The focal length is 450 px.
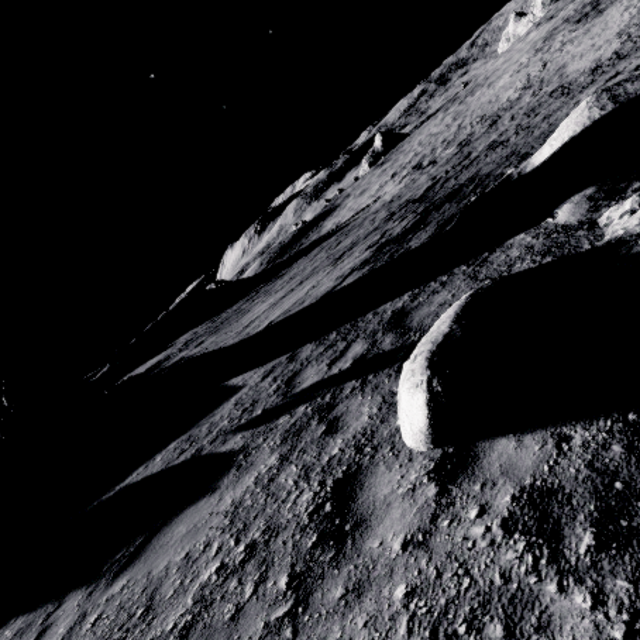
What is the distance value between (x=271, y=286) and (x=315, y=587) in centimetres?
2848

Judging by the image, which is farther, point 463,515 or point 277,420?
point 277,420

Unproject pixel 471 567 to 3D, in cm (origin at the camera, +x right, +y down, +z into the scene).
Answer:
(83, 138, 247)

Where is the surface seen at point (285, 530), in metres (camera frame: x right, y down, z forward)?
(-0.31, 1.85, 3.84)

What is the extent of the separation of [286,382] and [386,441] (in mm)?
3911

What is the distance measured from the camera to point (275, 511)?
4.23 meters

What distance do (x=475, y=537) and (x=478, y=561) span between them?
17 cm

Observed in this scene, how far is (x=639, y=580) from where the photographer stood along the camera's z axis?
6.40 feet

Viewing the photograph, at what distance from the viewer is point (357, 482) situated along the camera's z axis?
12.6 ft

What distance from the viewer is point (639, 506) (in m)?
2.25

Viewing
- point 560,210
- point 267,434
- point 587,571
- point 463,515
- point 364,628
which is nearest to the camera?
point 587,571

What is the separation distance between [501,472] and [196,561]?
305 centimetres

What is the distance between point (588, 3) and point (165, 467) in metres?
67.5

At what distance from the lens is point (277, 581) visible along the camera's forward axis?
330 cm

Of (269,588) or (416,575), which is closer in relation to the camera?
(416,575)

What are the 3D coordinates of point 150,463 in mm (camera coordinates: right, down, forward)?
(-3368, 2841, 8631)

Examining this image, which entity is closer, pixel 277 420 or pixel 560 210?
pixel 277 420

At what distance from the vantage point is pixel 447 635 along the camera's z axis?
2.20 m

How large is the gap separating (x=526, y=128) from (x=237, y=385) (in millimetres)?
18288

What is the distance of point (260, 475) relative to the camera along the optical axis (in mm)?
5132

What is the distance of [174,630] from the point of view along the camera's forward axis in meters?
3.51

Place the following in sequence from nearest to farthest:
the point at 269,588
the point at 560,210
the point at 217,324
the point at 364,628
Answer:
1. the point at 364,628
2. the point at 269,588
3. the point at 560,210
4. the point at 217,324

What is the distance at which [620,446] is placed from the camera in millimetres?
2634
